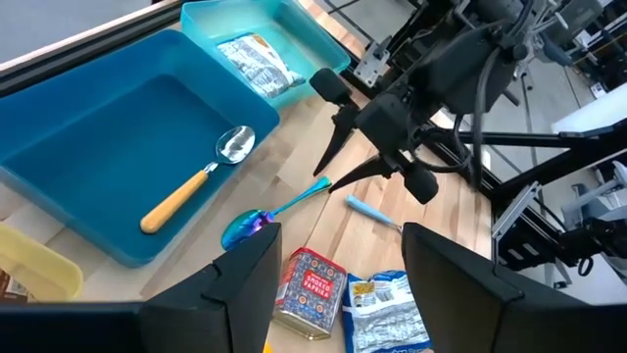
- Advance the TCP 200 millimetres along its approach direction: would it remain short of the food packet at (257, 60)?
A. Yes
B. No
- A
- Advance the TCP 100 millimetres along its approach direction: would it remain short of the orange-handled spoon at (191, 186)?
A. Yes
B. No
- A
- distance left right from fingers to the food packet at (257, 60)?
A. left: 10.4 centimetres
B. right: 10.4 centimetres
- A
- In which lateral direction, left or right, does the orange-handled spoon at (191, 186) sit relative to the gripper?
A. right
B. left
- B
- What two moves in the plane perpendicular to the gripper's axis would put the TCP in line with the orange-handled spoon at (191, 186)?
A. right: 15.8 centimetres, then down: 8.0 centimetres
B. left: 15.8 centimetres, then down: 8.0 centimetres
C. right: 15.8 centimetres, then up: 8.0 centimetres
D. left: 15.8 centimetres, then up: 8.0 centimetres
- B
